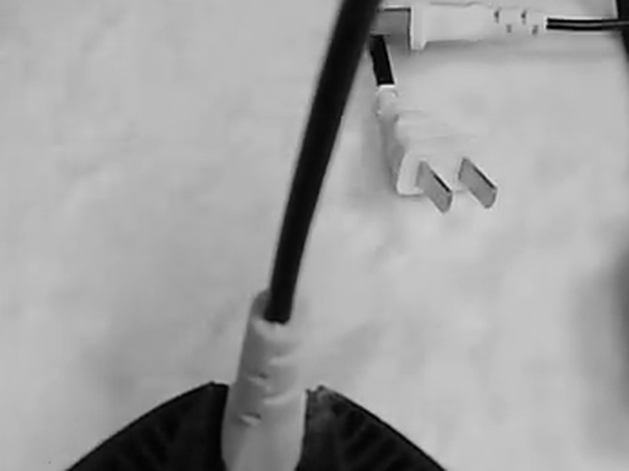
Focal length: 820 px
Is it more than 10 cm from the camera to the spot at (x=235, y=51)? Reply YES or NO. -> YES
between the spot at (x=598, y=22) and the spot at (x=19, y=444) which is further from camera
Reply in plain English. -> Looks like the spot at (x=598, y=22).
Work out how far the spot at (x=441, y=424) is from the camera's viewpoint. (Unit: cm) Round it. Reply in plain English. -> Its depth is about 19 cm.
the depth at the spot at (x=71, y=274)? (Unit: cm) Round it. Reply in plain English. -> It's about 23 cm away.
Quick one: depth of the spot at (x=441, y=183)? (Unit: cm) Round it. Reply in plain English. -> About 21 cm from the camera.
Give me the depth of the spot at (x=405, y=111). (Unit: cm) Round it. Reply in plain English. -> I'd estimate 24 cm.
